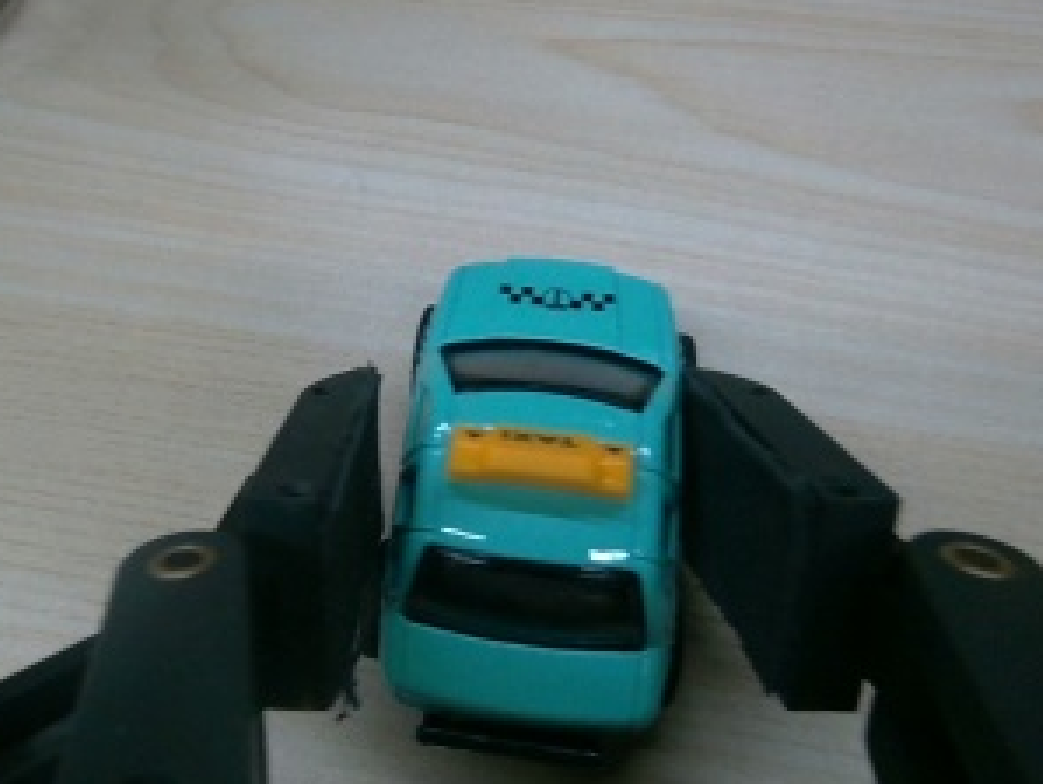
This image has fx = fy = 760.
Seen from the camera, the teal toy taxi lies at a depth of 8.0cm.
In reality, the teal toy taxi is 3.1cm wide.
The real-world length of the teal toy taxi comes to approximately 6.0cm.
